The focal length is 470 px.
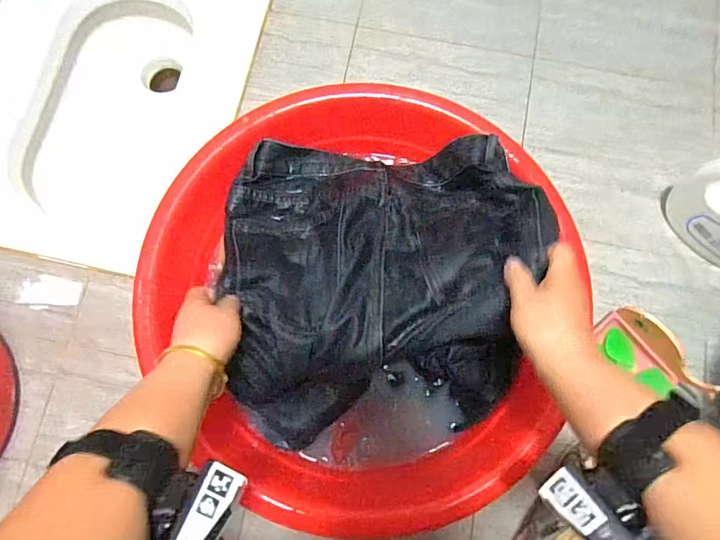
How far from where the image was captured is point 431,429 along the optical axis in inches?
21.56

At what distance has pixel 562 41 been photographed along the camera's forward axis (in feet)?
2.483

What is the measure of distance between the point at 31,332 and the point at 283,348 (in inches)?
15.88

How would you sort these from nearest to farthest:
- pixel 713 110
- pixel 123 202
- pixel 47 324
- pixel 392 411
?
pixel 392 411 → pixel 47 324 → pixel 713 110 → pixel 123 202

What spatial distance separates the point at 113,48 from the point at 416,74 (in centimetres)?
53.2

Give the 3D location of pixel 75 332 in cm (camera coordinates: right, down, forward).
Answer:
(-39.6, 8.7, 65.1)

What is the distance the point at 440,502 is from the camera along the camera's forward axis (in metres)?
0.465

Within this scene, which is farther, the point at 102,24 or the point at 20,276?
the point at 102,24

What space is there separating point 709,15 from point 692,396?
611mm

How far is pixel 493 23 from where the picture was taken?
0.770 m

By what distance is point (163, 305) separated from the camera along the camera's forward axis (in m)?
0.501

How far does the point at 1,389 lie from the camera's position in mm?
652

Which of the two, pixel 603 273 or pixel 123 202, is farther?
pixel 123 202

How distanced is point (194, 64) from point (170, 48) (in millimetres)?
49

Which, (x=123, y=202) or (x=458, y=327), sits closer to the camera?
(x=458, y=327)

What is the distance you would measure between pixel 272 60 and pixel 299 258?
0.402 metres

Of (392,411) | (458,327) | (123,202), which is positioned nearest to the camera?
(458,327)

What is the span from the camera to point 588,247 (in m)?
0.686

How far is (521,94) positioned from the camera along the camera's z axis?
0.739m

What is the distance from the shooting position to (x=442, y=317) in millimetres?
463

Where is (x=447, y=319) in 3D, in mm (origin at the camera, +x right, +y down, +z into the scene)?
(87, 49, 464)

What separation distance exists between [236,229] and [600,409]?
389mm

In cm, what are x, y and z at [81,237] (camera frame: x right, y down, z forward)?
(-48.6, -5.7, 81.5)
